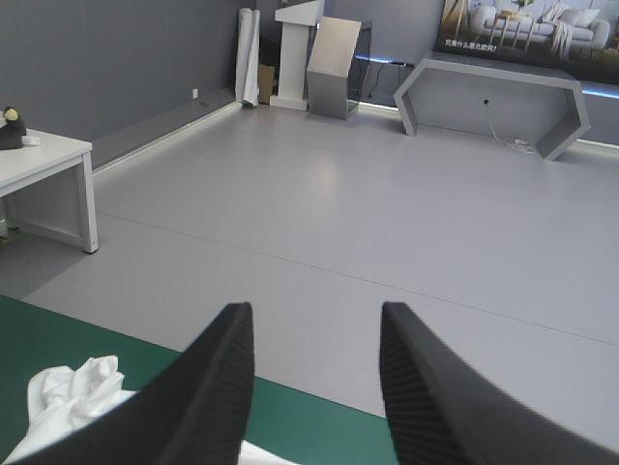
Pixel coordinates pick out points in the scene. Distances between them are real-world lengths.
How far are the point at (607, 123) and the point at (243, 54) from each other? 2.78 m
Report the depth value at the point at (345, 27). Approximately 3.34 m.
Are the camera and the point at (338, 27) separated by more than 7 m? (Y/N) N
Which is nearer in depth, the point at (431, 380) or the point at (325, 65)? It looks like the point at (431, 380) is nearer.
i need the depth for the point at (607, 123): Maybe 3.62 m.
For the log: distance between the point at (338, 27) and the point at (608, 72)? I'd say 2.01 m.
